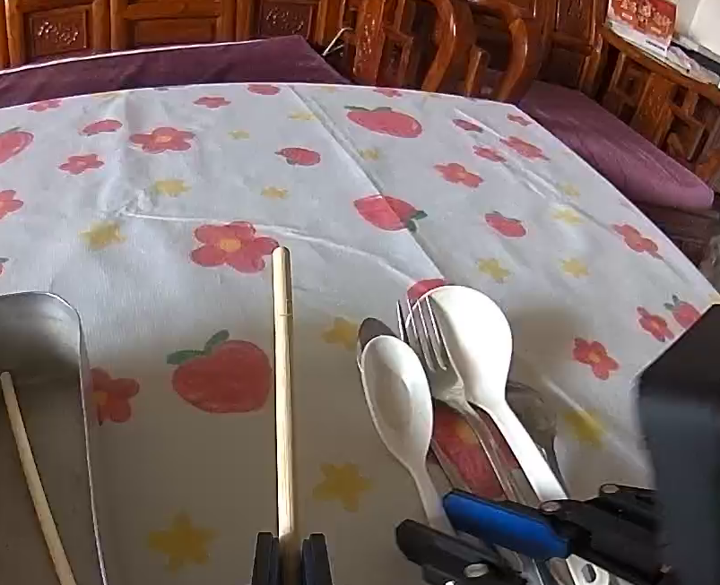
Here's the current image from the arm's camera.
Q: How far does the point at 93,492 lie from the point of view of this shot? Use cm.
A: 19.2 cm
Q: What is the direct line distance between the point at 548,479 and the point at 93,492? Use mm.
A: 195 mm
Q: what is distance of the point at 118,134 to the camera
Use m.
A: 0.446 m
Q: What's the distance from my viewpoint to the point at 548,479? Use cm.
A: 22.4 cm
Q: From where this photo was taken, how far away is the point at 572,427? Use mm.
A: 285 mm
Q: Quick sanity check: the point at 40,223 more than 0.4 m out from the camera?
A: no
